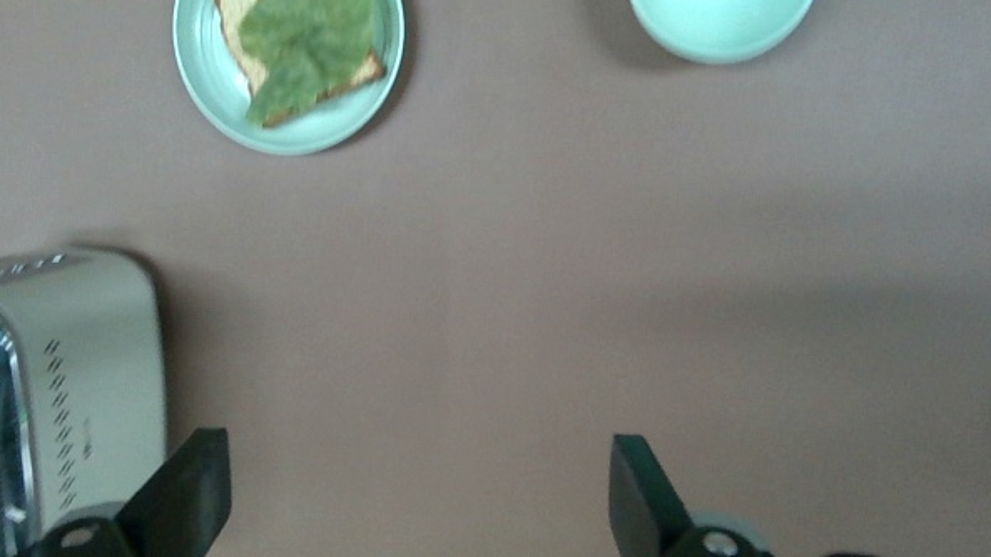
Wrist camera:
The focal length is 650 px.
The toaster at (81, 368) lies at roughly 19.3 inches from the camera.
Measured left/right from the fingertips, the toaster at (81, 368) sits 11.0 inches left.
